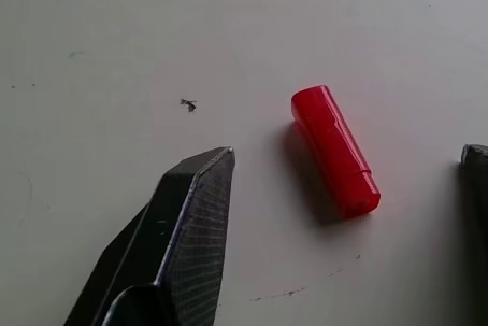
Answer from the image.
Operator: How far away from the viewer does the tiny red plastic cylinder cap sit, in cm?
Robot: Approximately 9.7 centimetres
Operator: need width of the tiny red plastic cylinder cap
Report lengths in cm.
Robot: Approximately 1.0 centimetres
Operator: Work out how long the tiny red plastic cylinder cap is. Report lengths in cm.
Robot: Approximately 3.3 centimetres
